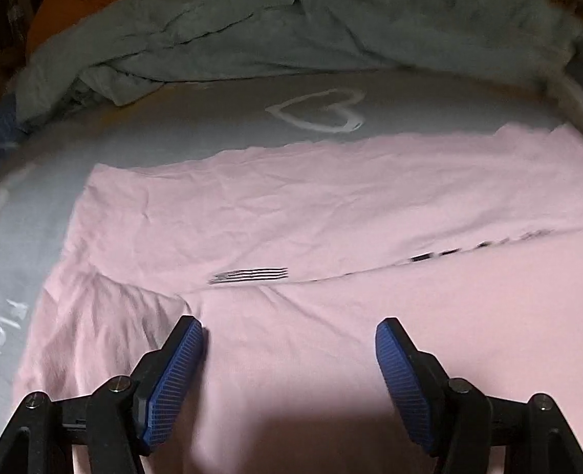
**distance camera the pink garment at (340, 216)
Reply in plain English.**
About 168 mm.

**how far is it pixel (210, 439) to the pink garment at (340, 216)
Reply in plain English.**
125 mm or so.

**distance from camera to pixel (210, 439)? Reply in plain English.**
Roughly 86 mm.

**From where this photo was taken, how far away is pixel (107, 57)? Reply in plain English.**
About 426 mm.

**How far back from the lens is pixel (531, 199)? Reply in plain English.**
Looks like 169 mm.

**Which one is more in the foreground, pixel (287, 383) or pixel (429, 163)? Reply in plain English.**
Pixel (287, 383) is the nearer one.

